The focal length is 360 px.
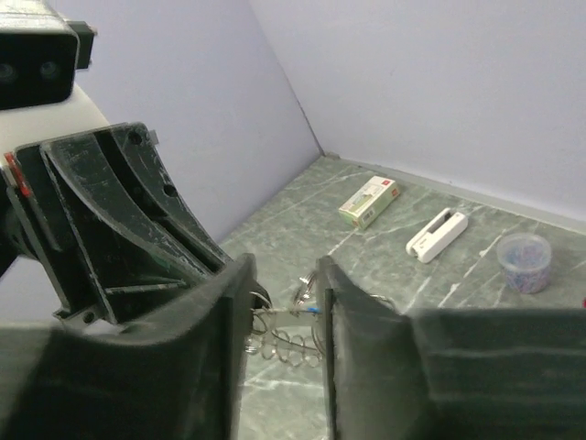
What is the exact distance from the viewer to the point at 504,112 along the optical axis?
0.500 m

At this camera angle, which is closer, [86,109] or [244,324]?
[244,324]

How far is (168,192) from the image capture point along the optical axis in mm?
192

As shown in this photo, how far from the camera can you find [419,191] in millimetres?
691

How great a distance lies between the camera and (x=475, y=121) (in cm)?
54.6

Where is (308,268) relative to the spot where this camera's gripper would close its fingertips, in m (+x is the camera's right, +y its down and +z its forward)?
(0.018, 0.077, 0.519)

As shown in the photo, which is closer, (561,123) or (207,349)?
(207,349)

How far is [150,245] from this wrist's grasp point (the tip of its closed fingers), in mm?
68

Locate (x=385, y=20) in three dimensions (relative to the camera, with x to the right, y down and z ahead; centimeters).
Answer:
(12.9, -29.5, 53.6)

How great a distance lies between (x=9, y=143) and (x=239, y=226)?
2.313ft

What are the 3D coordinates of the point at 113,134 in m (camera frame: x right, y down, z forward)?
(-0.094, -0.042, 0.182)

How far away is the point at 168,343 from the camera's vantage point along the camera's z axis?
0.060 m

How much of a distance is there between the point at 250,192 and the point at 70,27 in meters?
0.728

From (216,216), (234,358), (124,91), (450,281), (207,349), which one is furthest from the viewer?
(216,216)

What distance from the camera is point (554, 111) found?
445 millimetres

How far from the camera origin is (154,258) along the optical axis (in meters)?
0.171

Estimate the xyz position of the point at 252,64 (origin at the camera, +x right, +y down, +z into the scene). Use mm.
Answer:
(-105, -338, 793)

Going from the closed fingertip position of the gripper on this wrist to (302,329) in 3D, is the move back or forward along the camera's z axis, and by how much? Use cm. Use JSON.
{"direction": "forward", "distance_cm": 2.1}

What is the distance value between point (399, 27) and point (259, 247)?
1.592 feet

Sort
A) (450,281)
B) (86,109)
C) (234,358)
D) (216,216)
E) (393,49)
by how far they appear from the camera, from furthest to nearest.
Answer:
(216,216) > (393,49) > (450,281) > (86,109) > (234,358)

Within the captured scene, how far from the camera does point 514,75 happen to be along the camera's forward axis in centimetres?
45.1

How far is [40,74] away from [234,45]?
0.664 meters

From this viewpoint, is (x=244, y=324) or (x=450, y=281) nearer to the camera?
(x=244, y=324)

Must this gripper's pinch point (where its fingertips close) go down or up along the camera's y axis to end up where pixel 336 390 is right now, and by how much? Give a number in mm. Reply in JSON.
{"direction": "down", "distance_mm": 31}

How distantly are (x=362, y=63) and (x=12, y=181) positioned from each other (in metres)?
0.592

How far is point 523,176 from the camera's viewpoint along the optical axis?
1.799ft

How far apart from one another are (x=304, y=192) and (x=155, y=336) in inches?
31.21
